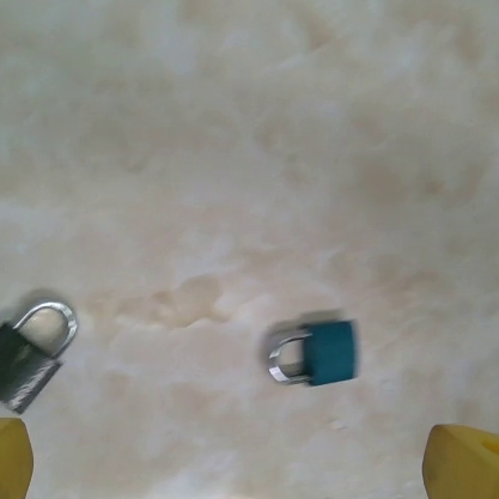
After a 90-degree counterclockwise rotation of the image, is the blue padlock at column 320, row 353 positioned below or above the black padlock at column 22, row 357?
Answer:
above
In a left-right mirrored copy of the photo, which side of the black padlock at column 22, row 357 is the blue padlock at column 320, row 353 on, right or left?
Answer:
left
